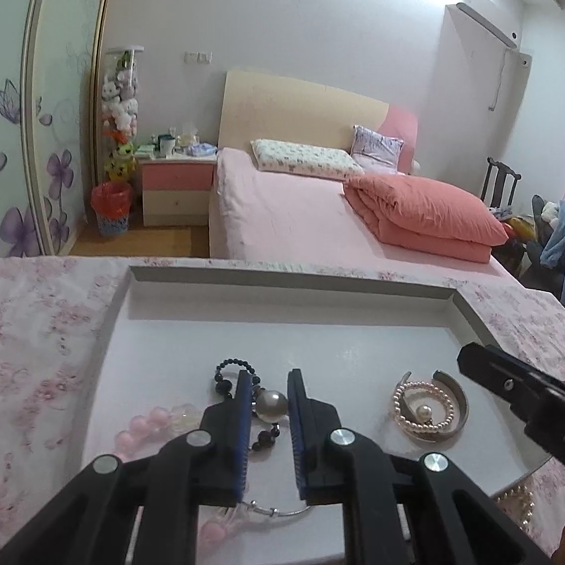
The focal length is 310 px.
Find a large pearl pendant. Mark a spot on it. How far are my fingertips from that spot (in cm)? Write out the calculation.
Where the fingertips would meet: at (269, 385), depth ≈ 13.1 cm
Large pearl pendant: at (269, 406), depth ≈ 18.1 cm
Forward = object depth - fingertip depth = 18.1 - 13.1 = 5.0 cm
Right of the fingertips ≈ 0.0 cm
Down from the fingertips ≈ 2.7 cm
Total distance = sqrt(forward^2 + right^2 + down^2) = sqrt(5.0^2 + 0.0^2 + 2.7^2) = 5.7 cm
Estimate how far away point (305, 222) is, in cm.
116.3
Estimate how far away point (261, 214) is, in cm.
115.2
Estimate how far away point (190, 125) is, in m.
1.73
